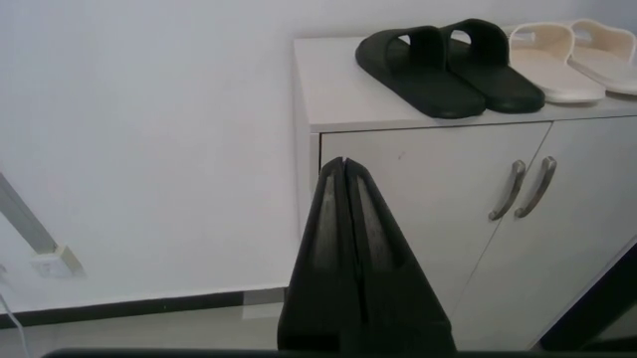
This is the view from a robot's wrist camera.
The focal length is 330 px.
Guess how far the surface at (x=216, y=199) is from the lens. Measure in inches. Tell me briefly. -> Depth: 20.1 inches.
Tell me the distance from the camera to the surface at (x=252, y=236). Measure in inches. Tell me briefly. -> About 22.5 inches from the camera.
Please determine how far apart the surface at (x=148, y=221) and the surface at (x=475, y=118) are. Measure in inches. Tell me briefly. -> Best guess: 19.4 inches.
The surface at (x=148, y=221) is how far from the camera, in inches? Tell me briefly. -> Close to 20.6 inches.
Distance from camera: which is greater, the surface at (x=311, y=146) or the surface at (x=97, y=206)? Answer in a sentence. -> It's the surface at (x=97, y=206).
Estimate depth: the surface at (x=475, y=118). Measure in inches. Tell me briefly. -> 8.9 inches, roughly.
